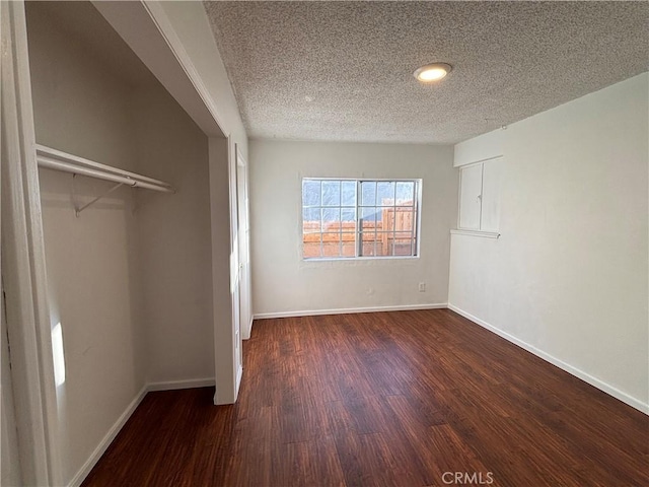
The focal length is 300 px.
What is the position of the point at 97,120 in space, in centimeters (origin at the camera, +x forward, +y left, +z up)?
(171, 130, 71)

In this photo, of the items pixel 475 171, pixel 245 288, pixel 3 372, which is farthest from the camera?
pixel 475 171

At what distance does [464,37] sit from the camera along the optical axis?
5.25 ft

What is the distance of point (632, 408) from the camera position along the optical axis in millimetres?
2104

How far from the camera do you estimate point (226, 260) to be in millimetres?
2074

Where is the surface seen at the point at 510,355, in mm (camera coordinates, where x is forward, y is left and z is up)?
(2895, -1812, -1091)

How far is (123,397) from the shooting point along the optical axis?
195cm

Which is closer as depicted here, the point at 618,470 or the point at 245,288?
the point at 618,470

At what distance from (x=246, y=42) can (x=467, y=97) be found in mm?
1785

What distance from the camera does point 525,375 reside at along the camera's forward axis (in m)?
2.53

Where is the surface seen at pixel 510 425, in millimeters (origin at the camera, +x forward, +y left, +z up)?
(1938, -1214, -1187)

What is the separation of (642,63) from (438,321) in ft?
9.58

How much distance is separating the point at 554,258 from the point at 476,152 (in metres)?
1.61

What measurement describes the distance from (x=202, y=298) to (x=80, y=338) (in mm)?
828

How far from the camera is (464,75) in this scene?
204 cm

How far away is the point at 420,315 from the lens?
13.3 feet

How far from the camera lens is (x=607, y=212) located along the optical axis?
2260 mm

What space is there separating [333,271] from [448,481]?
8.78 ft

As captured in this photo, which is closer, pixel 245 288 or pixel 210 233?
pixel 210 233

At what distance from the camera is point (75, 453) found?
1.49 meters

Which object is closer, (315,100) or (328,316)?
(315,100)

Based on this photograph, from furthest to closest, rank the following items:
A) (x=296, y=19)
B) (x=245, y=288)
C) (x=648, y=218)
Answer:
(x=245, y=288) > (x=648, y=218) > (x=296, y=19)

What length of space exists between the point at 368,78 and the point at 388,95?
37 cm
